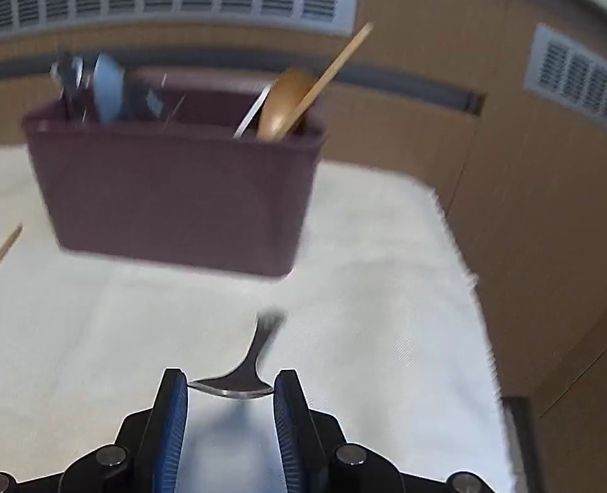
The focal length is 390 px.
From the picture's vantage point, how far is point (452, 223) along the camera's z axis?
455mm

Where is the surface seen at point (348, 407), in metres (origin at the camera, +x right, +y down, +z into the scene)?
(0.026, 0.082, 0.190)

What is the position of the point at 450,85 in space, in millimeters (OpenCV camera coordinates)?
(156, -164, 358)

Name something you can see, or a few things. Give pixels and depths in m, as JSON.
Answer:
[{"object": "maroon utensil bin", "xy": [174, 188], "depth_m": 0.214}, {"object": "wooden spoon", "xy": [283, 103], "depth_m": 0.243}, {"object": "metal fork", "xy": [248, 367], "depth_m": 0.202}]

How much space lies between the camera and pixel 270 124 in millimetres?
244

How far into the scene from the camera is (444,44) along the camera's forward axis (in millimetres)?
331

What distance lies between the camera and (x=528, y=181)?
0.41m

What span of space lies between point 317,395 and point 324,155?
0.27 metres

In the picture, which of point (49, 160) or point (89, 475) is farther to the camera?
point (49, 160)

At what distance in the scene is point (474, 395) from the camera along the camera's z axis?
0.21 meters

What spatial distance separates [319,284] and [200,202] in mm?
96

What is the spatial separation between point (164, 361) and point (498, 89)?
39.8 centimetres

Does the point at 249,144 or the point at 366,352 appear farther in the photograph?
the point at 366,352

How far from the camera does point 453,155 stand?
15.81 inches

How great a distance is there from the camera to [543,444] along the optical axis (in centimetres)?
63.3

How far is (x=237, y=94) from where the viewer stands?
0.827ft

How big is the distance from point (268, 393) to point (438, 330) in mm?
117

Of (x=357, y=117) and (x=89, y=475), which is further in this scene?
(x=357, y=117)
